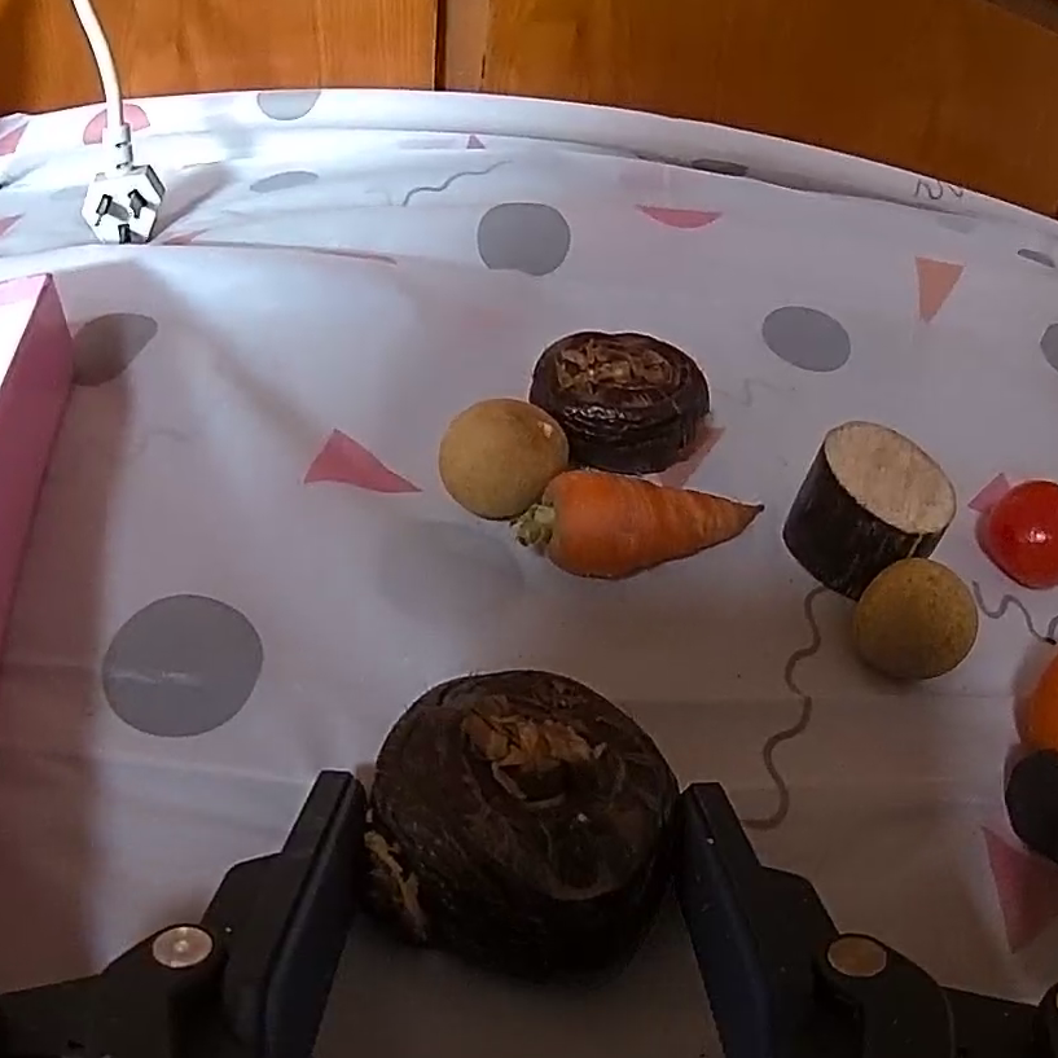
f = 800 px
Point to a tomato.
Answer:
<1035, 534>
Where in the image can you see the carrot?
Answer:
<635, 522>
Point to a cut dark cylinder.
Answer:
<870, 509>
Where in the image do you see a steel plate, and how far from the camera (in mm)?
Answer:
The camera can't see the steel plate from here.
